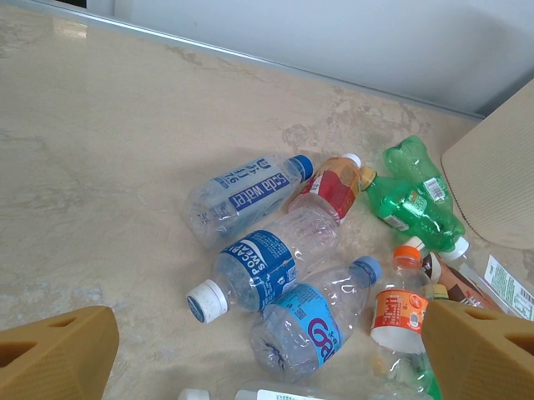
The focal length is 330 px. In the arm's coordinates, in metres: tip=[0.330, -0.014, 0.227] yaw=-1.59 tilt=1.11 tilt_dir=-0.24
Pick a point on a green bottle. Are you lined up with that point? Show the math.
Green bottle: at (417, 201)
Where the gripper would land, going straight down: (156, 382)
Gap right in the image ≈ 0.279 m
Gap up in the image ≈ 0.210 m
Image right, in the arm's axes = (cos(yaw), sin(yaw)) = (cos(-1.59), sin(-1.59)) = (-0.019, -1.000)
Image up, in the arm's axes = (-sin(yaw), cos(yaw)) = (1.000, -0.019)
Move = gap right × image right + gap up × image up = 0.279 × (-0.019, -1.000) + 0.210 × (1.000, -0.019) = (0.205, -0.283) m
Target = tip + move = (0.330, -0.014) + (0.205, -0.283) = (0.535, -0.297) m
Distance to move = √(0.205² + (-0.283)²) = 0.349 m
Lined up (within 0.02 m)? 0.349 ≥ 0.02, so no
